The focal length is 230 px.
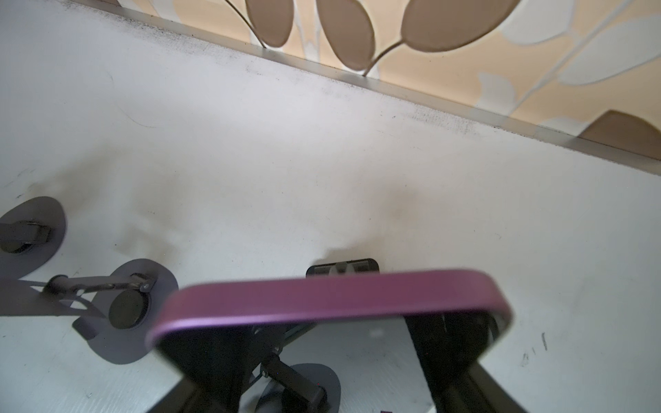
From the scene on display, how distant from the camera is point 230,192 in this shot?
0.849ft

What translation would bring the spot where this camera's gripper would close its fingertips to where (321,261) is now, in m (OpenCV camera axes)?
(-0.016, 0.006, 0.137)

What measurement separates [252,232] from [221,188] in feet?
0.209

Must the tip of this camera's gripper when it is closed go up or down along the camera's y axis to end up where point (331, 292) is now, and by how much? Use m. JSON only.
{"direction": "up", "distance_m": 0.035}

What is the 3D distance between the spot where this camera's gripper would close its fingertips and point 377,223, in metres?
0.156

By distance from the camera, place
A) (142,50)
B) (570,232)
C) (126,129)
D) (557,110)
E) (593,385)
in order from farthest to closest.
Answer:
(142,50) → (126,129) → (557,110) → (570,232) → (593,385)

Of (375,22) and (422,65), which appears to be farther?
(422,65)

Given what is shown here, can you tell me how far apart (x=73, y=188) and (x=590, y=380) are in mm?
544

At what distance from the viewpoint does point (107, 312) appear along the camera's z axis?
0.721 feet

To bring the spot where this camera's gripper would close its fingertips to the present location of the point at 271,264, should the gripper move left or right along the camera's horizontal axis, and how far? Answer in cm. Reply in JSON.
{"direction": "left", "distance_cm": 6.7}

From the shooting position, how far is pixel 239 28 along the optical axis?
338mm

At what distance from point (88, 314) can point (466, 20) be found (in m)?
0.392

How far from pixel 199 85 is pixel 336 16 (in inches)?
7.79

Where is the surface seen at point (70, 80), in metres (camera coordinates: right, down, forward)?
(-0.374, -0.156, 0.321)

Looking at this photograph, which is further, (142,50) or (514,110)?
(142,50)

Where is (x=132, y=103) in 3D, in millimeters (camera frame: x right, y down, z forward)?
(-272, -119, 304)

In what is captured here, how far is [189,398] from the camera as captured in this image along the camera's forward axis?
2.30 inches

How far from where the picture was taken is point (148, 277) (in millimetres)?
229

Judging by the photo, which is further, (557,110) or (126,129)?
(126,129)

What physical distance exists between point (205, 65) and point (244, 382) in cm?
36.8

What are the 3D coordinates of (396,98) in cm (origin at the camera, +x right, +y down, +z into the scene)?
(7.2, -12.0, 29.2)

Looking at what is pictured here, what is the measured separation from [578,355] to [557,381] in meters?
0.029

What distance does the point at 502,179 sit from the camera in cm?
25.3

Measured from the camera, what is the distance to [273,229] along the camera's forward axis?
9.59 inches

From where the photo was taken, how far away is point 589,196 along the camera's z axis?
0.244m

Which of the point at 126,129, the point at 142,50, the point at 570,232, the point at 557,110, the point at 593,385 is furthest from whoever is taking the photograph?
the point at 142,50

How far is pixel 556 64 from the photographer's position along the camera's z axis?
0.230 meters
